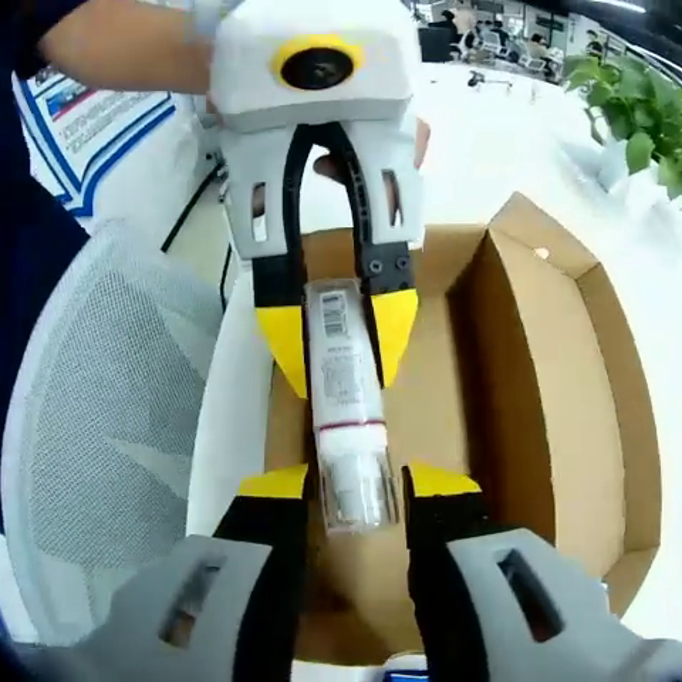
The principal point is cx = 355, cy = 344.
Estimate the offset from the camera to the white tube in cm, expressed along x right, y down, z forward.
-0.4, 2.4, 12.0

